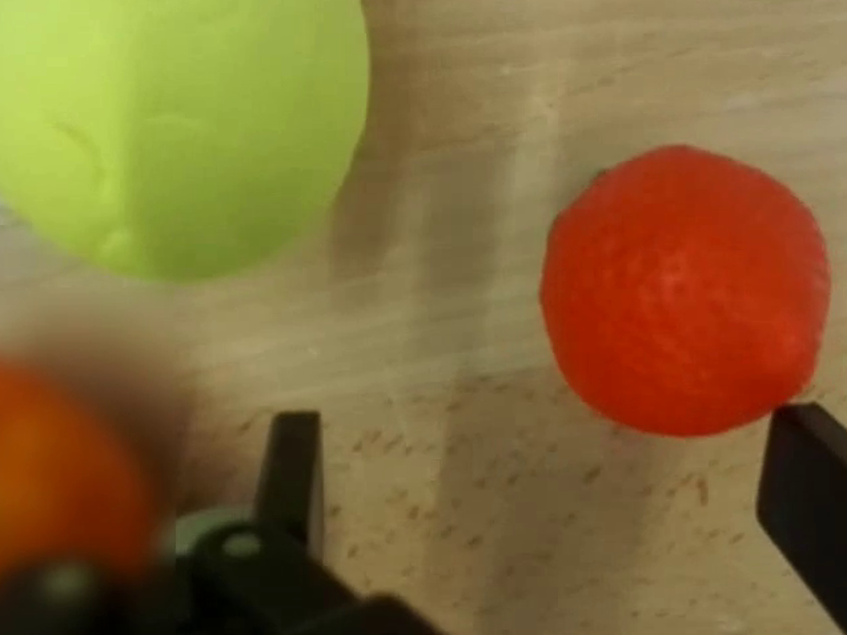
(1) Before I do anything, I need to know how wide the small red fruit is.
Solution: 4.1cm, roughly.
